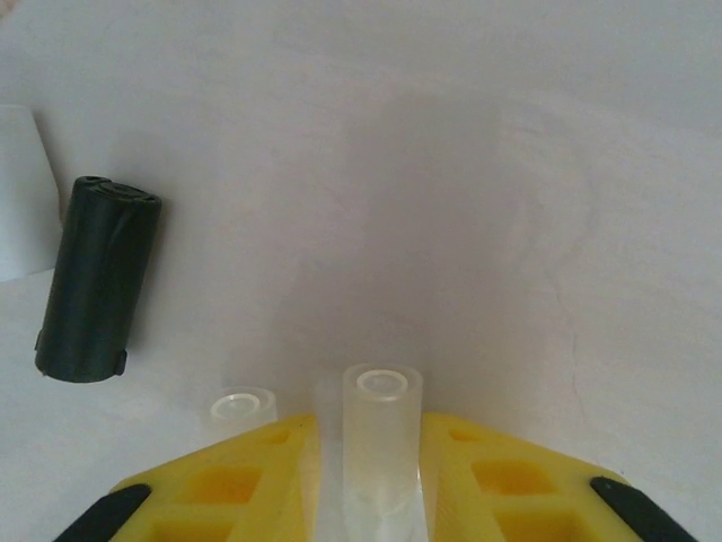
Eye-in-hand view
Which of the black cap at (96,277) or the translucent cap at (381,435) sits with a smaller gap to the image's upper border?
the black cap

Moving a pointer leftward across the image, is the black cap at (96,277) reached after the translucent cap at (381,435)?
yes

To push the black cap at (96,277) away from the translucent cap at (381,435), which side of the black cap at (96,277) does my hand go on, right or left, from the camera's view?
right

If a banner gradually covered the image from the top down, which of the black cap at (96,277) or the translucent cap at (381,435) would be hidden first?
the black cap

